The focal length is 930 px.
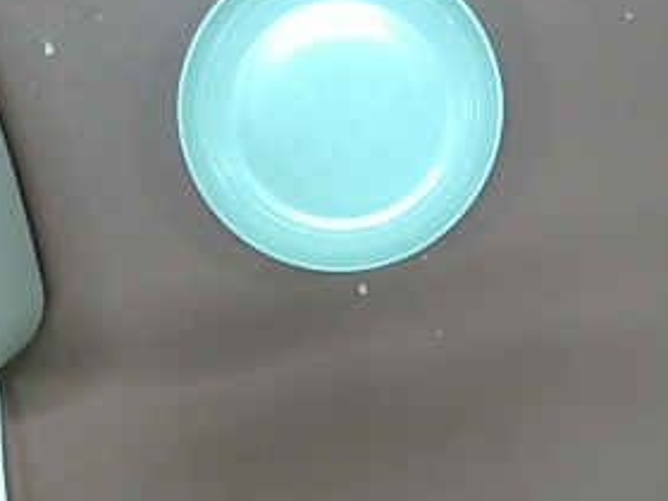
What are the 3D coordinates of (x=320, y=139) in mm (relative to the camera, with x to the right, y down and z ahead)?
(-9, -70, 583)

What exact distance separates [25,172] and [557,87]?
345 millimetres

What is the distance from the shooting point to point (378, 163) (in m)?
0.585

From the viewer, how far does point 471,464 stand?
2.073 feet

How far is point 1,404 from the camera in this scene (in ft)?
2.035

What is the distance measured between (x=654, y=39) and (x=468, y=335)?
222 millimetres

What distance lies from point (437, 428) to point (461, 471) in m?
0.035

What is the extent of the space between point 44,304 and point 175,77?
174 millimetres

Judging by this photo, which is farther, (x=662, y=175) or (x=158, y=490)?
(x=158, y=490)

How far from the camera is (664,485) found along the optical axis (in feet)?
2.085

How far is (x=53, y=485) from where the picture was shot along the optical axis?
632 millimetres

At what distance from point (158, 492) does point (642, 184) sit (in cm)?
38.1

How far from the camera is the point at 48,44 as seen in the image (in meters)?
0.575

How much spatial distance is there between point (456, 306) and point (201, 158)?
19.1cm

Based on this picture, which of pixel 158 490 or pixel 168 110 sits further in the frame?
pixel 158 490

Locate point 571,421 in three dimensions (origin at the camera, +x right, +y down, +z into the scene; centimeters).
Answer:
(15.7, 11.3, 62.6)

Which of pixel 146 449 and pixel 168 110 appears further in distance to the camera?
pixel 146 449

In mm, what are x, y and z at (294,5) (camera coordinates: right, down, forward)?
(-25, -151, 564)

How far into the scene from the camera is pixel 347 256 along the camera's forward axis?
1.922 ft

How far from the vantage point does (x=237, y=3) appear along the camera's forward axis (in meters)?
0.553

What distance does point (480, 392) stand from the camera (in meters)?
0.622
